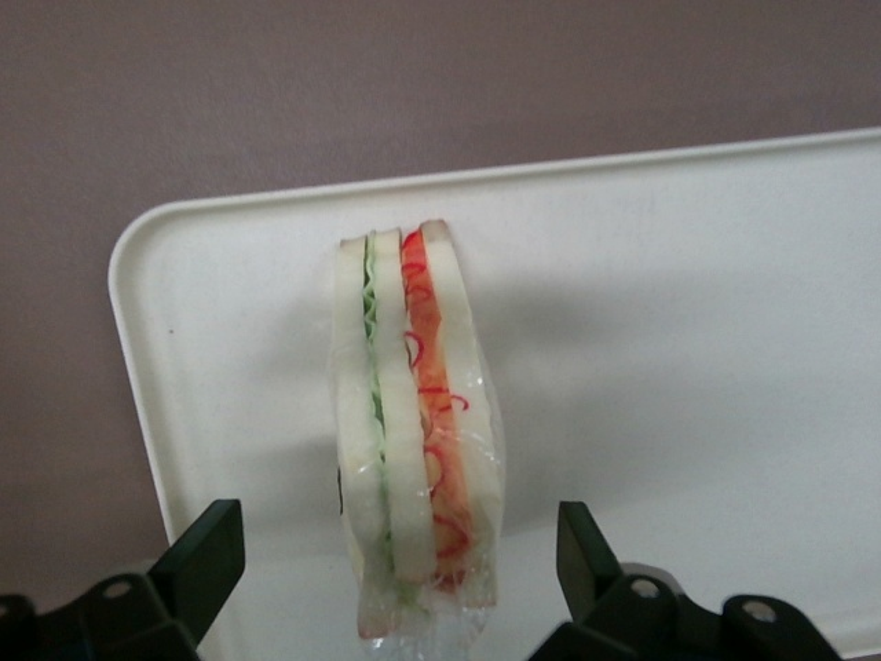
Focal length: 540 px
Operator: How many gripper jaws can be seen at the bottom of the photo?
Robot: There are two gripper jaws.
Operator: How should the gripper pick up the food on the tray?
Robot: Gently, without squashing it
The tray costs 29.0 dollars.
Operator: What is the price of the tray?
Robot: 29.0 dollars
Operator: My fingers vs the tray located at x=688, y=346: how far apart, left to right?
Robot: right: 12.8 centimetres
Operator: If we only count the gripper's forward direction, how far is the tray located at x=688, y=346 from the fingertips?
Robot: roughly 9.3 centimetres
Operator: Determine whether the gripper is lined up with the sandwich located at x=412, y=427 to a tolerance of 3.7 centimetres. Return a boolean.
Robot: true
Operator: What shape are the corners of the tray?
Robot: Rounded
